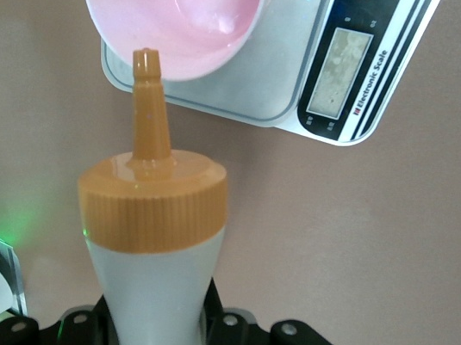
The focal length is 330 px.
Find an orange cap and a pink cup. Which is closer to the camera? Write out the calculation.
Orange cap: at (152, 201), depth ≈ 9.0 cm
Pink cup: at (195, 15), depth ≈ 19.9 cm
Compare the depths: 9.0 < 19.9
Closer: orange cap
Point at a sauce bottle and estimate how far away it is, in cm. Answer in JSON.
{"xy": [153, 295], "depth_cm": 10.3}
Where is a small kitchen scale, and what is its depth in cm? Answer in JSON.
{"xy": [341, 59], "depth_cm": 20.6}
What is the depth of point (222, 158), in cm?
29.3
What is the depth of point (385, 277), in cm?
28.7
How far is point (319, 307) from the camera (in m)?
0.330
